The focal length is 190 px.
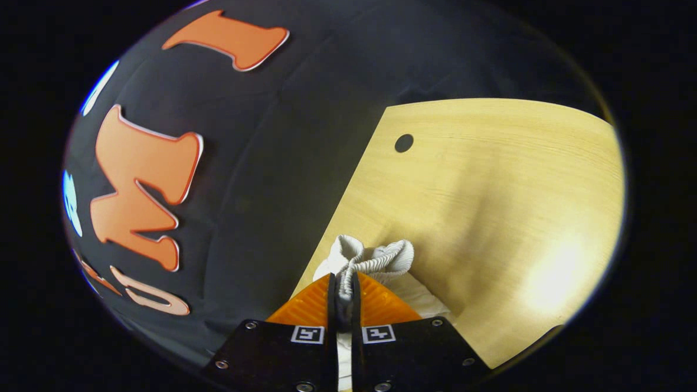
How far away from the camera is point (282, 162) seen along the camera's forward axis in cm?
37.2

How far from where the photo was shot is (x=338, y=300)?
98mm

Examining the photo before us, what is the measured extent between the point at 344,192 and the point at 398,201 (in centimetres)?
18.8

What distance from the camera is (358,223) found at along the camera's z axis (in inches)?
16.55

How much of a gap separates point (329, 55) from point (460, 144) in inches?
14.03

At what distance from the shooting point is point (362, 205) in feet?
1.43

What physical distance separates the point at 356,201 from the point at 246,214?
258 millimetres

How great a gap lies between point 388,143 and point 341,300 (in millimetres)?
408

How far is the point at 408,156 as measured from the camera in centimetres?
37.1

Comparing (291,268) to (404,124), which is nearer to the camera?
(404,124)

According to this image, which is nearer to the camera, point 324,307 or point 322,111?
point 324,307

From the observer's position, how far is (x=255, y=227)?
1.273 ft

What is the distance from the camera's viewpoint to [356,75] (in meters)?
0.38

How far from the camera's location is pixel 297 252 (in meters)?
0.49

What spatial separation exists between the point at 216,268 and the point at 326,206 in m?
0.35

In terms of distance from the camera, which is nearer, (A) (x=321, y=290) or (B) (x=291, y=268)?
(A) (x=321, y=290)

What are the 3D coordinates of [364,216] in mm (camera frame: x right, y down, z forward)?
(36, 51, 416)

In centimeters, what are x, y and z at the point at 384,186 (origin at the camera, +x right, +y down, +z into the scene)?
(7.7, -2.4, 39.8)

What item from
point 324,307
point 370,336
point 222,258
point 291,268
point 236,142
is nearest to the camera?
point 370,336

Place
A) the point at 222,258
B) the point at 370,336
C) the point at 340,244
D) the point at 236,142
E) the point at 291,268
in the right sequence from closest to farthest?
the point at 370,336 → the point at 340,244 → the point at 236,142 → the point at 222,258 → the point at 291,268

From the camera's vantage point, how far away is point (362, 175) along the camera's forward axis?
1.540 feet

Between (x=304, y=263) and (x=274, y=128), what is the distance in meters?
0.42

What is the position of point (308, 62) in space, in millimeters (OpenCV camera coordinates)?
(-80, -325, 300)
